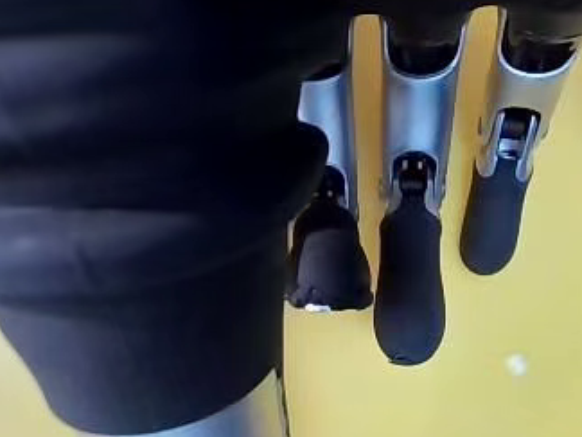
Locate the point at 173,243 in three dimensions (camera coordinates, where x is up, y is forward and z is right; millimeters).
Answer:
(-2, 51, -11)

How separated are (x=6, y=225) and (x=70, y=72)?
16 millimetres

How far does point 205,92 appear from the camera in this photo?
0.159ft

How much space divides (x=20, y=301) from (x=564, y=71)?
11.5cm

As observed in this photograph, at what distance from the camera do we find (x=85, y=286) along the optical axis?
0.052m

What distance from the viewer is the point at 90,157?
49mm

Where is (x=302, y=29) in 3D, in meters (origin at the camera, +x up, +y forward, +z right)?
(0.018, 0.054, 0.001)

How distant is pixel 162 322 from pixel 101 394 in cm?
1.1

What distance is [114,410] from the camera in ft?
0.191

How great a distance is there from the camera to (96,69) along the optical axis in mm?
49

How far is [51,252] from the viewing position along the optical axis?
0.052 metres

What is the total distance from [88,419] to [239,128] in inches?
1.42

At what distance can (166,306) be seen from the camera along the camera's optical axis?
54mm

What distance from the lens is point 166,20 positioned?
0.046m

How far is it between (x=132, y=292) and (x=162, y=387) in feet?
0.041

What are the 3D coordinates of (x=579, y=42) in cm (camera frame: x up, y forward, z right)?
(3.6, 11.3, 5.9)

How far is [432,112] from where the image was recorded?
0.461 ft
